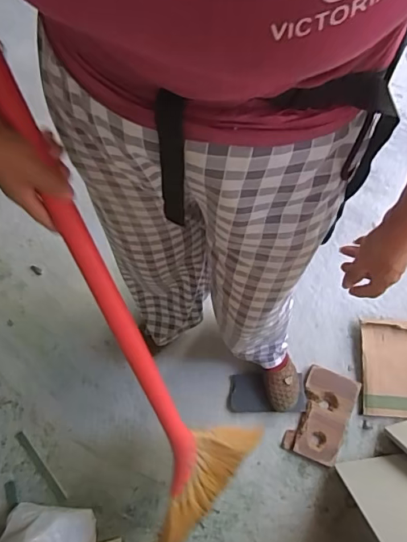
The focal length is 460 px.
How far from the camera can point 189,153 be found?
0.379 metres

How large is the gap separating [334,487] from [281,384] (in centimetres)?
28.6

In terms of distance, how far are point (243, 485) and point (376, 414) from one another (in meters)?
0.380

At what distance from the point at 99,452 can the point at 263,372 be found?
456mm

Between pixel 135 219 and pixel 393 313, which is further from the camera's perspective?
pixel 393 313

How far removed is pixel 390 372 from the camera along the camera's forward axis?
118.1 centimetres

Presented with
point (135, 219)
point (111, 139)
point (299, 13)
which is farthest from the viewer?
point (135, 219)

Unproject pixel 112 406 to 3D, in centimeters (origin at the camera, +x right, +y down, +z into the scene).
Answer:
(-23.2, 34.7, 112.0)

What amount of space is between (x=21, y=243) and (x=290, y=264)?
928 mm

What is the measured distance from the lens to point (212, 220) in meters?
0.509

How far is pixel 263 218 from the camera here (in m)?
0.483

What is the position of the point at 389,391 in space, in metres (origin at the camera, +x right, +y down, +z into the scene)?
(0.471, 0.308, 1.168)

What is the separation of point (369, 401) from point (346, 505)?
259mm

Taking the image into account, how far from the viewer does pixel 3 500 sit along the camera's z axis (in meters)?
1.061

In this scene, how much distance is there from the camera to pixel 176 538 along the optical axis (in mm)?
798

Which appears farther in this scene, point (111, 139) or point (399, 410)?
point (399, 410)

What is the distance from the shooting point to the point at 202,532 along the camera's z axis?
104.2 cm

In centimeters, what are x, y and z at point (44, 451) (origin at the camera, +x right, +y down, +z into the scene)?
(-39.5, 44.9, 107.2)

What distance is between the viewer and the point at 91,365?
1.145 meters

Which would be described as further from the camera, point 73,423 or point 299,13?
point 73,423

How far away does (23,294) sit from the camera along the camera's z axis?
1.217 metres

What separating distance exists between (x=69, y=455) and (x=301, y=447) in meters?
0.575

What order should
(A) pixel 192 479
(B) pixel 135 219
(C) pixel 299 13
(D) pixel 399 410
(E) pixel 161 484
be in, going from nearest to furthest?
(C) pixel 299 13 < (B) pixel 135 219 < (A) pixel 192 479 < (E) pixel 161 484 < (D) pixel 399 410
